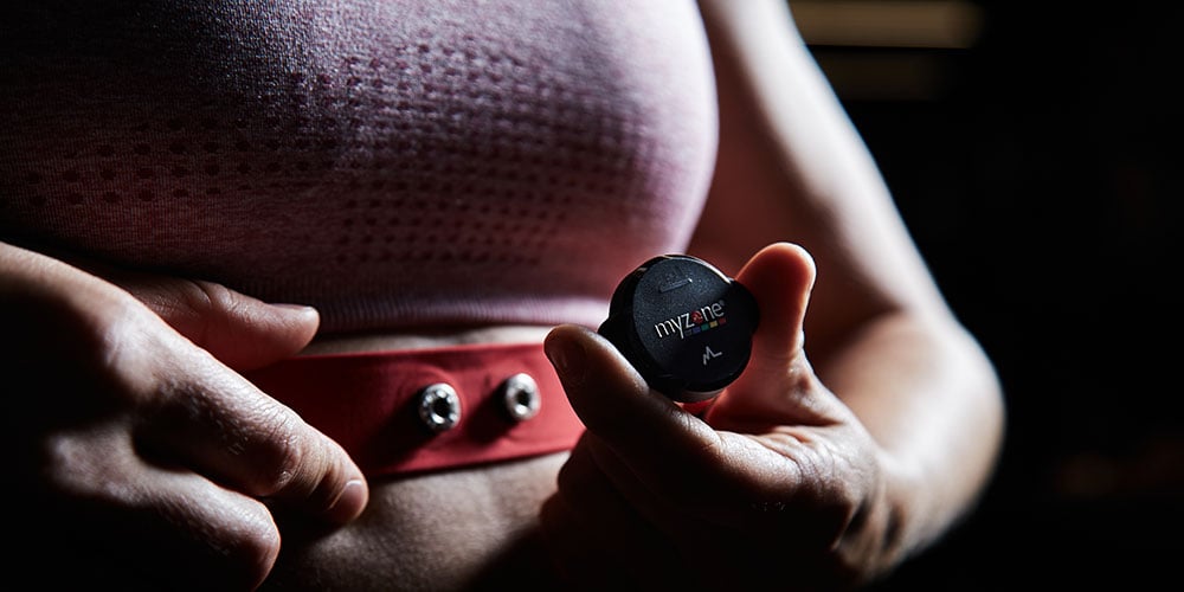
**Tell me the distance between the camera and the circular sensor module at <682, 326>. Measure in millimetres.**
289

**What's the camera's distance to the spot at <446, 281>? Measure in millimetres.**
335

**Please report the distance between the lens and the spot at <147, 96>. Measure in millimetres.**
275

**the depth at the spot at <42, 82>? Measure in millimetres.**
267

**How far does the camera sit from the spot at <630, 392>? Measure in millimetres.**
267

